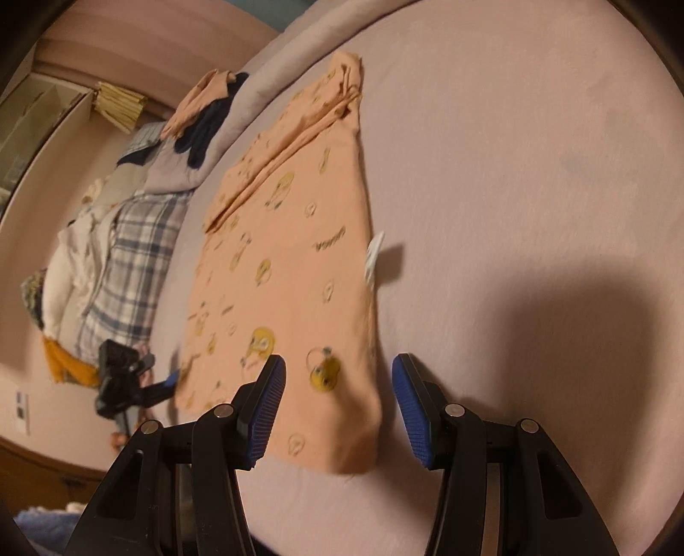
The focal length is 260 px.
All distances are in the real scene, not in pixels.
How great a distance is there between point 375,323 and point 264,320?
10.0 cm

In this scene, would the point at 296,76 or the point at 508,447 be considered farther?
the point at 296,76

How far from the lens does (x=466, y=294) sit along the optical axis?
3.86 inches

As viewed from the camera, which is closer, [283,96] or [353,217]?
[353,217]

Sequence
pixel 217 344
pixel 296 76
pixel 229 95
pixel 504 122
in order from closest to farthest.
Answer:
pixel 504 122 < pixel 217 344 < pixel 296 76 < pixel 229 95

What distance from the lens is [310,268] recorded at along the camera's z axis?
172 mm

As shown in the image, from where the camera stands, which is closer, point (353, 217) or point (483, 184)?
point (483, 184)

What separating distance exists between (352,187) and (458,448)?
0.157 metres

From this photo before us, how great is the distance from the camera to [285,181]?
0.245m

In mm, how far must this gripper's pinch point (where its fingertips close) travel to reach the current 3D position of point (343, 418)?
27

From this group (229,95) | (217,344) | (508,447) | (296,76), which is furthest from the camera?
(229,95)

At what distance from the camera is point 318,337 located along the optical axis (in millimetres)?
147

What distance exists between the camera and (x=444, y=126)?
12.8 cm

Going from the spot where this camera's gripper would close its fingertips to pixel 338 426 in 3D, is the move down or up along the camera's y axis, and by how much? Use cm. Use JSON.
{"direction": "down", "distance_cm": 2.9}

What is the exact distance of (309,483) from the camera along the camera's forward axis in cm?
11.9

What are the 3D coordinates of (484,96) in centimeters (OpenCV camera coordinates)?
(9.1, -12.4, 11.1)

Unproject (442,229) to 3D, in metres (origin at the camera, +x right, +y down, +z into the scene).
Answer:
(0.048, -0.030, 0.114)

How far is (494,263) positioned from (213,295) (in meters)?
0.296

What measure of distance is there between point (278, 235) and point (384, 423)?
17.1 cm

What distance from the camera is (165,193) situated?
77.7 cm

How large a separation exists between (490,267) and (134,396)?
437mm

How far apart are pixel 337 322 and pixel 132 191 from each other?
1248mm

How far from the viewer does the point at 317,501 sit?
11.1 cm

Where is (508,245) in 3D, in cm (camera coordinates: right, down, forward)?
(6.8, -1.9, 8.9)

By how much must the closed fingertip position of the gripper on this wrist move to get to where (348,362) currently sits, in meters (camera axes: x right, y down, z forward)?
(0.003, -0.002, -0.003)

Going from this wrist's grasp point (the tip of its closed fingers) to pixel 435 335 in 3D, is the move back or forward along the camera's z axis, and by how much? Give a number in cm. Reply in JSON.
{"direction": "back", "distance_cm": 2.7}

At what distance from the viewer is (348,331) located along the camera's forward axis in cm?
13.3
